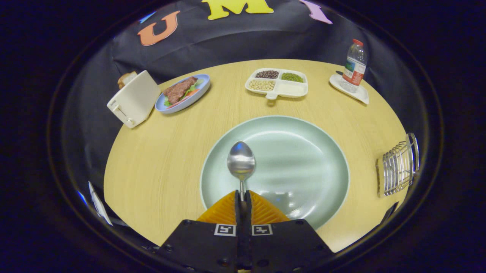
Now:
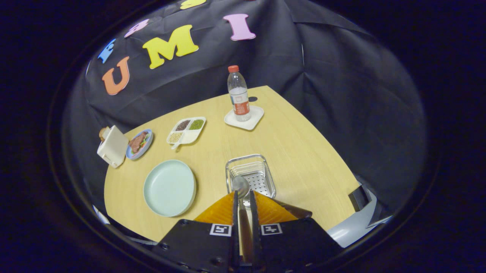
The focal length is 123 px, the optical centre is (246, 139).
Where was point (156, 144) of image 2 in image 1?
[217, 92]
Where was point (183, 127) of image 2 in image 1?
[270, 76]
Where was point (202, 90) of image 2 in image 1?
[273, 50]
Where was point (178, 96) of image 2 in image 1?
[241, 50]
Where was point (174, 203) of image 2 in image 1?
[292, 207]
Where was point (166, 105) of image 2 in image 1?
[222, 58]
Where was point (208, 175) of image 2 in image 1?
[346, 150]
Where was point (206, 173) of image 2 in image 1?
[342, 146]
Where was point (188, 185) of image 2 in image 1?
[323, 167]
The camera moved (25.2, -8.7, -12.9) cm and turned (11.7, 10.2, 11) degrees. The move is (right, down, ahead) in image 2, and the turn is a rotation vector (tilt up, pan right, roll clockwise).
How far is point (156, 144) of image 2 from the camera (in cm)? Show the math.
Same point in image 1: (217, 92)
Lens distortion: too large to triangulate
Depth ~ 44.8 cm
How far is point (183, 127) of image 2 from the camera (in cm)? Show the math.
Same point in image 1: (270, 76)
Lens distortion: too large to triangulate
Depth ~ 48.0 cm
